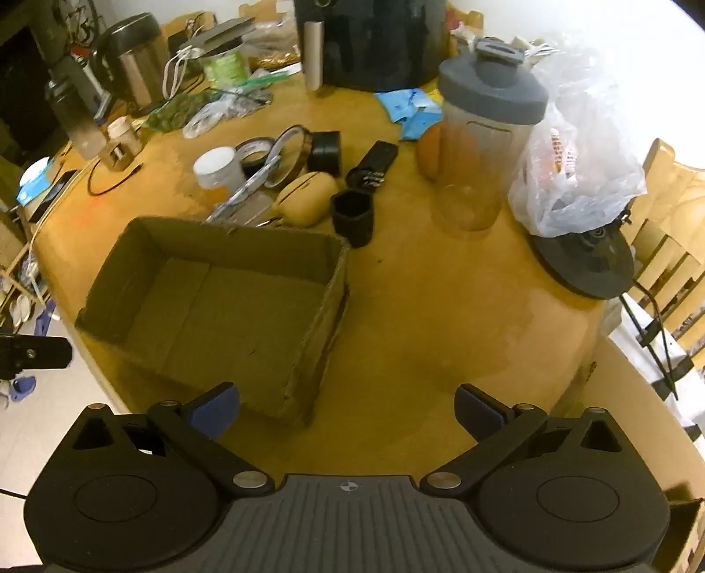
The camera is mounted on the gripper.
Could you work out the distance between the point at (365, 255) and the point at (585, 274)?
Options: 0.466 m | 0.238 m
0.238 m
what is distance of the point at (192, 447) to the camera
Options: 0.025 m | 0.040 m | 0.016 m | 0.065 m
0.065 m
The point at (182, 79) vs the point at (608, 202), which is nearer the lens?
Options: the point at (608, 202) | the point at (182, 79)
the point at (608, 202)
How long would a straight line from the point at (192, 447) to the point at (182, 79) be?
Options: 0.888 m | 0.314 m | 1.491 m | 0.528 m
0.888 m
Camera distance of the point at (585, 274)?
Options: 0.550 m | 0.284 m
0.284 m
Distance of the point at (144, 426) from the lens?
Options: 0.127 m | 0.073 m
0.073 m
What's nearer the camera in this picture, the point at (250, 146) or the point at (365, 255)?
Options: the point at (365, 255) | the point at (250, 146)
the point at (365, 255)
